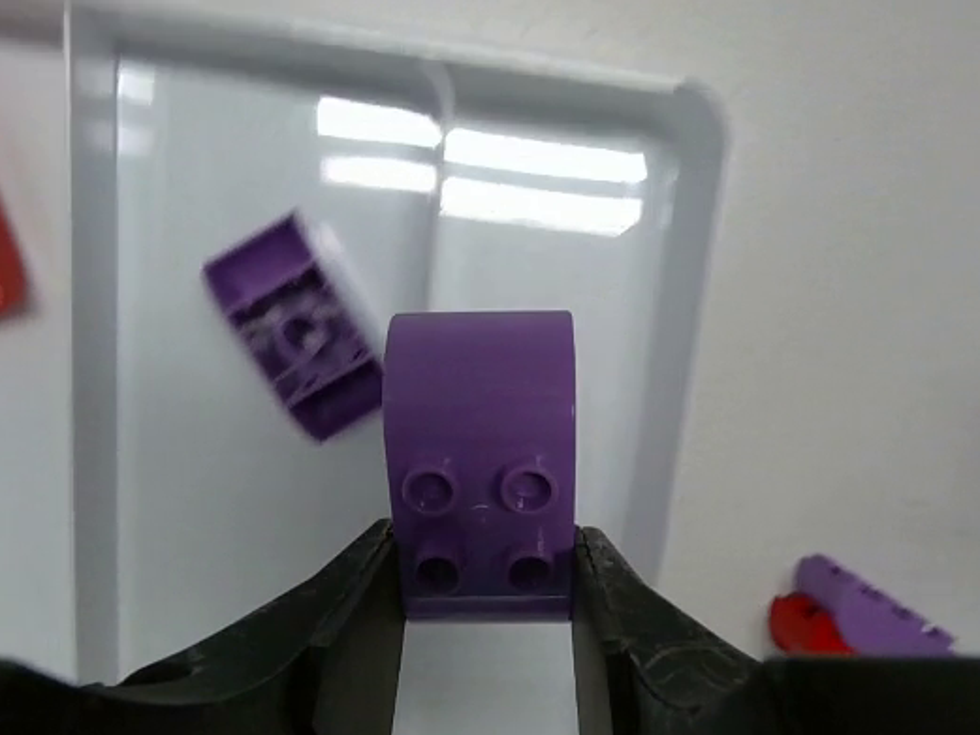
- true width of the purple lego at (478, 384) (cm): 3
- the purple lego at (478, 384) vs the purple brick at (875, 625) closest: purple lego
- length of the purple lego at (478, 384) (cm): 6
